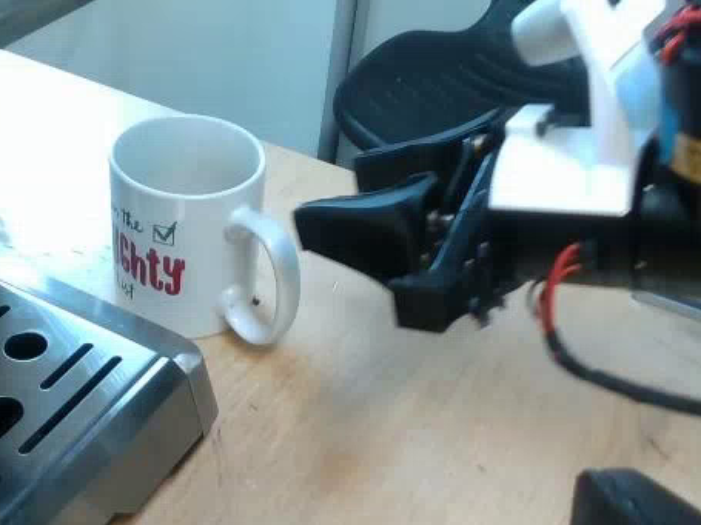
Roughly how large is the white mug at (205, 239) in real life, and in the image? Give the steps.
True span ≈ 11.9 cm
Edges: (201, 116), (209, 334)
Span in the image = √((209 - 201)² + (334 - 116)²) = 218 px
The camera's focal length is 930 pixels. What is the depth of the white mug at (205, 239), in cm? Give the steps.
Depth = focal length · true span / span in the image = 930 · 11.9 / 218 = 50.8 cm
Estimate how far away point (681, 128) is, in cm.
30.8
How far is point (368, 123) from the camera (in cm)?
119.2
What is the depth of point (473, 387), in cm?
50.0
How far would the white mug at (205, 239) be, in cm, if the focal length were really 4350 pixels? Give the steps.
Depth = focal length · true span / span in the image = 4350 · 11.9 / 218 = 237.5 cm
